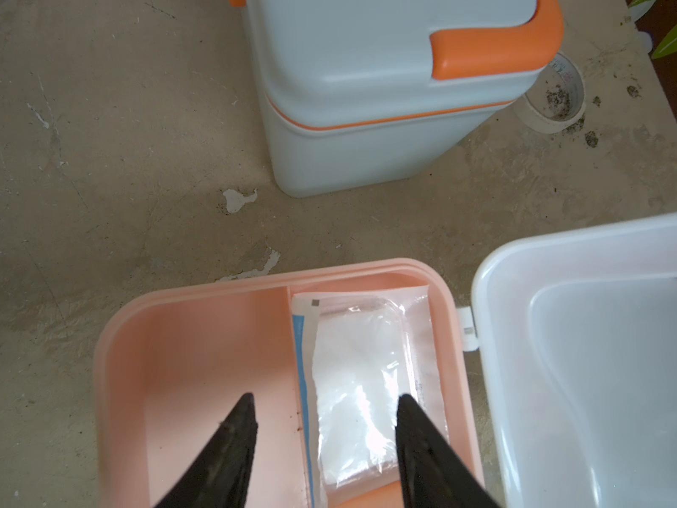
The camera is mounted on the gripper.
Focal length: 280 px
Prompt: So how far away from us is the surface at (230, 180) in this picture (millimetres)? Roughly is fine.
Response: 254

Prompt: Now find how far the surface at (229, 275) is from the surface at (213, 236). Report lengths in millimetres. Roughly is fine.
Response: 35

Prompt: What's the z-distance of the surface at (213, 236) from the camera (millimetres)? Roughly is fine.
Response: 246

